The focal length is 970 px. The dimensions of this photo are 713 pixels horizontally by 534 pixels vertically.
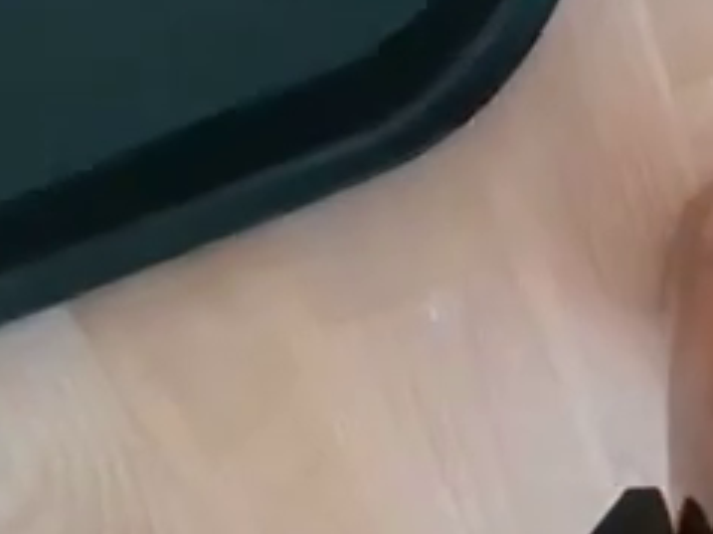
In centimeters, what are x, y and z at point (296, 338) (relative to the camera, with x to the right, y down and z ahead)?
(-1.2, 1.6, 22.2)

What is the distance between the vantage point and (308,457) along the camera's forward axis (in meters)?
0.229

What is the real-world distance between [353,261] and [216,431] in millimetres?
51

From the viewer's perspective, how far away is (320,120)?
7.90 inches

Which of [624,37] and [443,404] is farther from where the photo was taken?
[443,404]

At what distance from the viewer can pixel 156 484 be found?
0.233 m

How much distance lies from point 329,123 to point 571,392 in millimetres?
81

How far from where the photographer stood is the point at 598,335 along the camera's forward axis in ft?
0.710

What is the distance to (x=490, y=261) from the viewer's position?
0.214m

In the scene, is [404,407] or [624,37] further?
[404,407]

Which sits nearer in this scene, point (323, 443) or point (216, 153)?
point (216, 153)

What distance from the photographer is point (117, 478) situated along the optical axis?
0.765 feet

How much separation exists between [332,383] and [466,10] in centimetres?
8.7

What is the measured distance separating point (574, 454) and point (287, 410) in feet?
0.222

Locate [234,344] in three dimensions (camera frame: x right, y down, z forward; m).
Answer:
(-0.026, 0.018, 0.224)

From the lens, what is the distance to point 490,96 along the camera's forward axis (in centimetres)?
19.0

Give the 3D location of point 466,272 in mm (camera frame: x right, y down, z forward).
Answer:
(25, 1, 215)

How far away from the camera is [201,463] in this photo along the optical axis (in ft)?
0.758

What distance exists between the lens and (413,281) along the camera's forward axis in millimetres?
217

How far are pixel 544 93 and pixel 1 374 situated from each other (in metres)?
0.132

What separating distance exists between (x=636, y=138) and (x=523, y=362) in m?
0.057
